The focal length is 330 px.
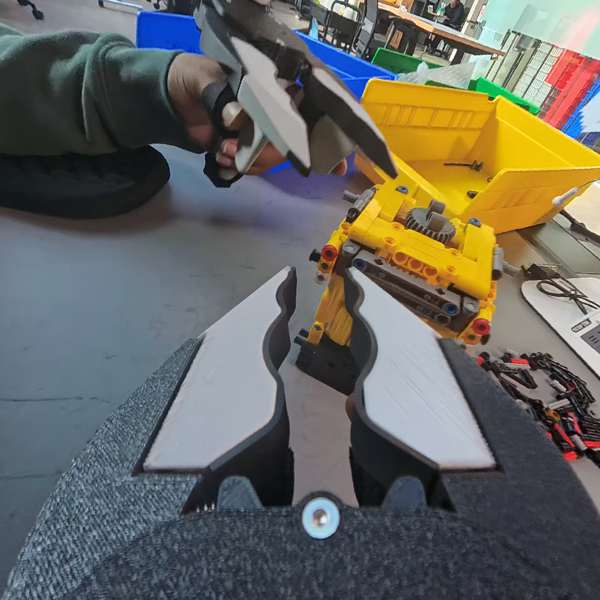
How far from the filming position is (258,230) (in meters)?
0.324

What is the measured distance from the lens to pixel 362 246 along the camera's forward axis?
0.528ft

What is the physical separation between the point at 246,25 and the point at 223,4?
19 mm

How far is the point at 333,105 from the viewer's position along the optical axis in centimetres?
24.0

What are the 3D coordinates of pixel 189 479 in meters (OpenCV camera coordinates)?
(-0.020, 0.033, 0.062)

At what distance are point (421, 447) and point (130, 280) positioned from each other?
239 millimetres

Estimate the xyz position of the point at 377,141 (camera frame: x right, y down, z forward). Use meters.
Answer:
(0.055, -0.110, 0.230)

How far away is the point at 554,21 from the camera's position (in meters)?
3.912

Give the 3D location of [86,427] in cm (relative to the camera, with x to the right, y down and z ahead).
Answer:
(-10.6, 6.5, 17.5)

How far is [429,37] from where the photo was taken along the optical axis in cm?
307.0

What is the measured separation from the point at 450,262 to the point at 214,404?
0.410ft

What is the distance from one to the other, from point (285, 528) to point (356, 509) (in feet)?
0.037

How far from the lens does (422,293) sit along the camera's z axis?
15.2 cm

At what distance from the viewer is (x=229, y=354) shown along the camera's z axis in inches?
3.54

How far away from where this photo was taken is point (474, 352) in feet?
0.866

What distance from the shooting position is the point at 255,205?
354mm
